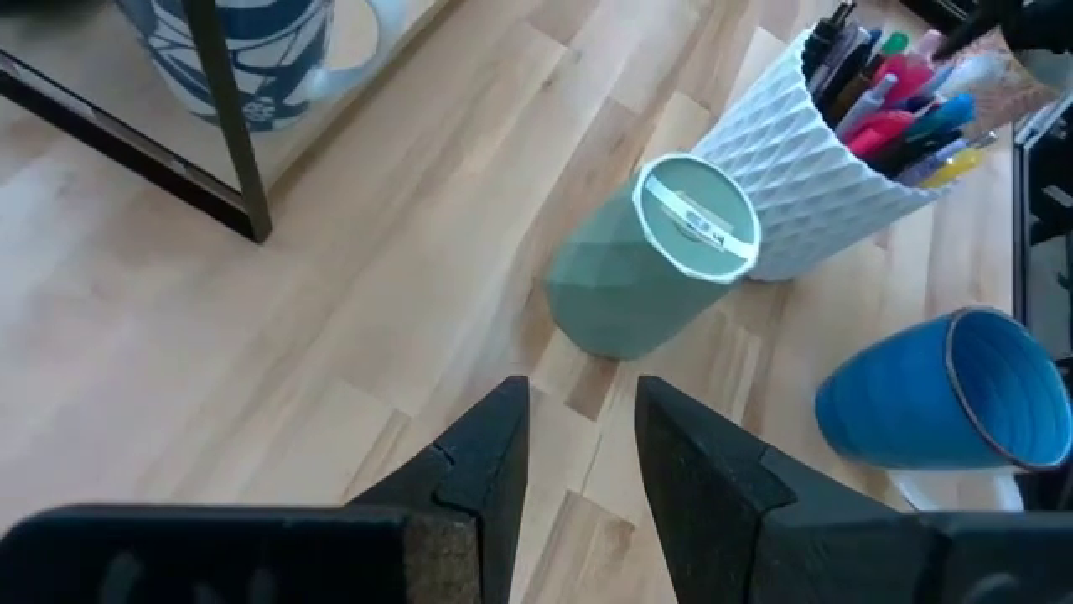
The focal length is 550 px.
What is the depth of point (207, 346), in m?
0.257
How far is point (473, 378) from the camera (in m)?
0.295
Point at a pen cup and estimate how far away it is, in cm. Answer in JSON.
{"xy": [825, 200], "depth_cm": 29.8}
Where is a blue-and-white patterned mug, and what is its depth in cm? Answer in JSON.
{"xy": [277, 31], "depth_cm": 19.7}
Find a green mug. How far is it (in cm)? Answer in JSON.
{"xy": [661, 250], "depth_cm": 24.1}
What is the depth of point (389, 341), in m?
0.287
